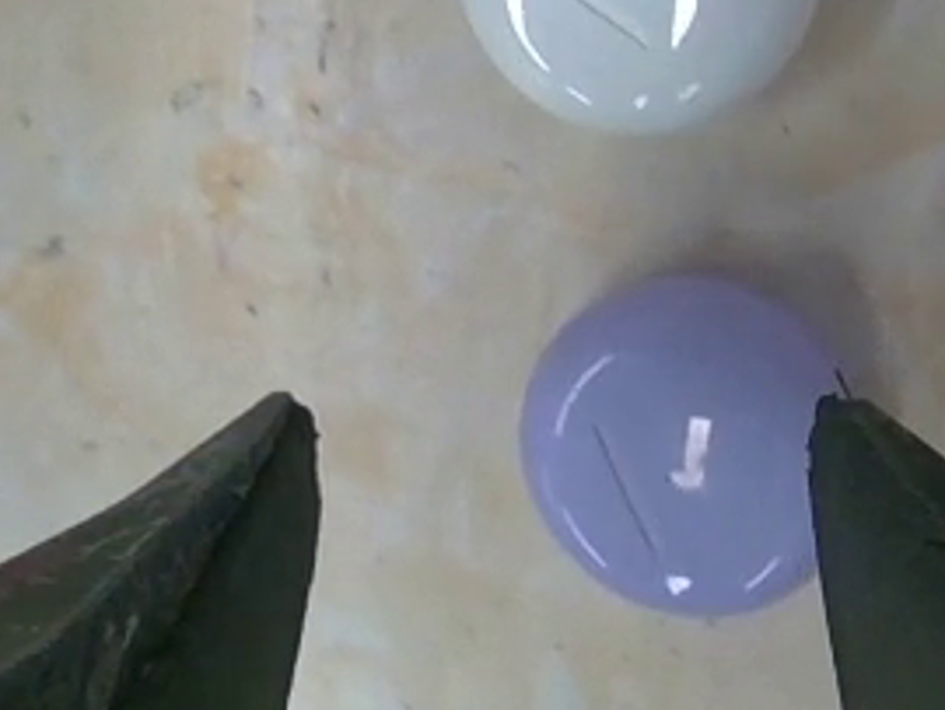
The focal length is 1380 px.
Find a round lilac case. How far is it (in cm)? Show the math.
Location: (673, 396)
Edge pixels: (652, 606), (697, 277)
Span in the image = √((697 − 652)² + (606 − 277)²) = 332 px
Real span ≈ 4.7 cm
Distance from the camera = focal length × real span ÷ span in the image = 1380 × 4.7 ÷ 332 = 19.5 cm
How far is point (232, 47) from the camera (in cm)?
21.8
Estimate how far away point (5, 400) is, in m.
0.255
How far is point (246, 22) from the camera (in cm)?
21.6
